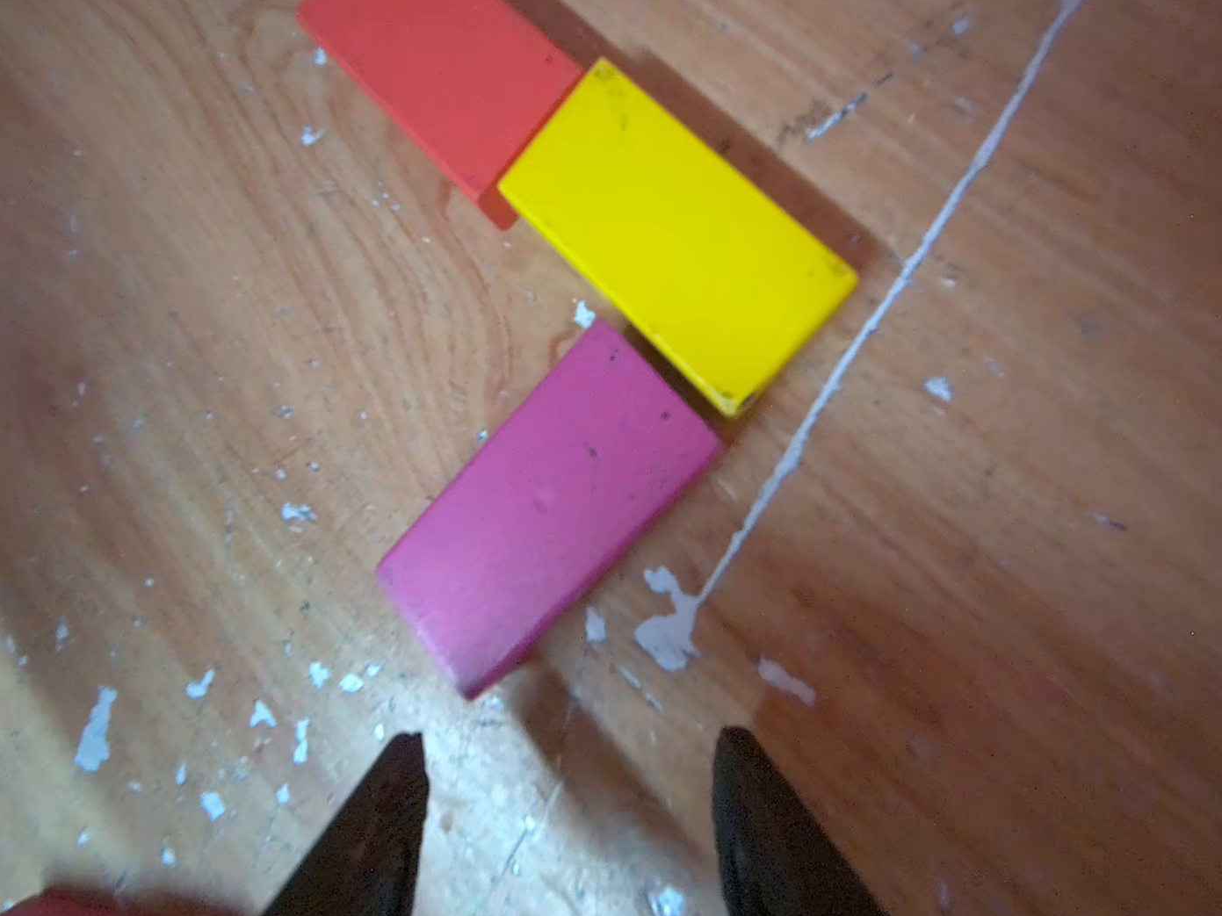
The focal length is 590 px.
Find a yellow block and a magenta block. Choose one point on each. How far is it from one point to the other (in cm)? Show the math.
Yellow block: at (676, 231), depth ≈ 10.0 cm
Magenta block: at (548, 505), depth ≈ 10.1 cm
Difference in the image plane ≈ 4.8 cm
Depth difference = 10.1 - 10.0 = 0.1 cm
Total distance = √(difference in the image plane² + depth difference²) = √(4.8² + 0.1²) = 4.8 cm
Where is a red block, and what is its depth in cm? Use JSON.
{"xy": [440, 51], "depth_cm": 11.6}
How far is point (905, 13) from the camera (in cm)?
10.6
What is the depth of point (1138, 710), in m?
0.089
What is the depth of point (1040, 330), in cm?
9.6
